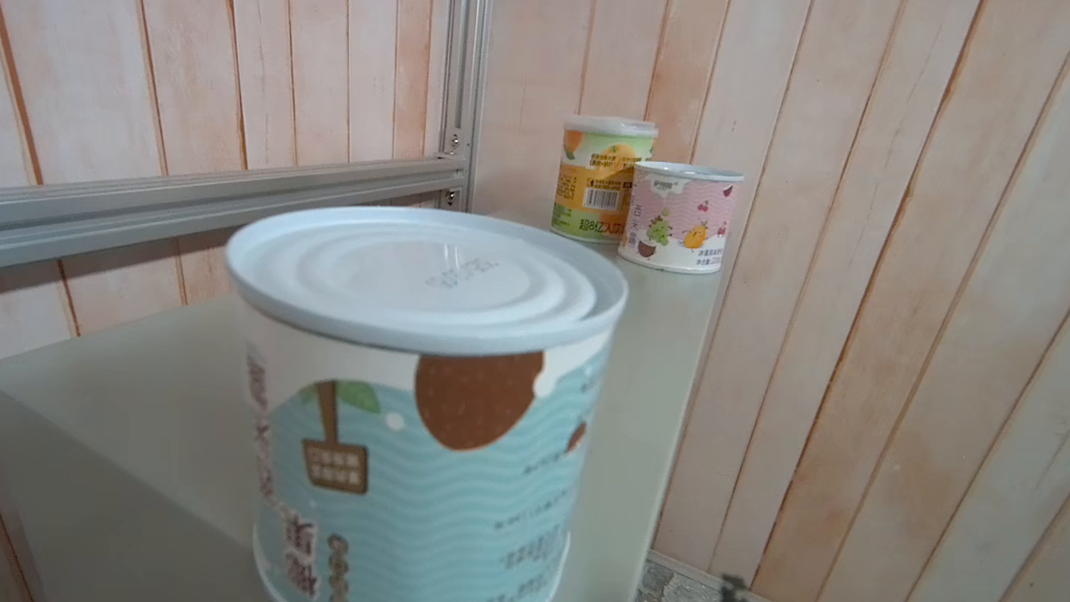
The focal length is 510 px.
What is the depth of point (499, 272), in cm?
10.0
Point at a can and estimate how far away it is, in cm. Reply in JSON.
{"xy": [454, 304], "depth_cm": 8.4}
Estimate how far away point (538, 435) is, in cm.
7.9
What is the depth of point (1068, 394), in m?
0.449
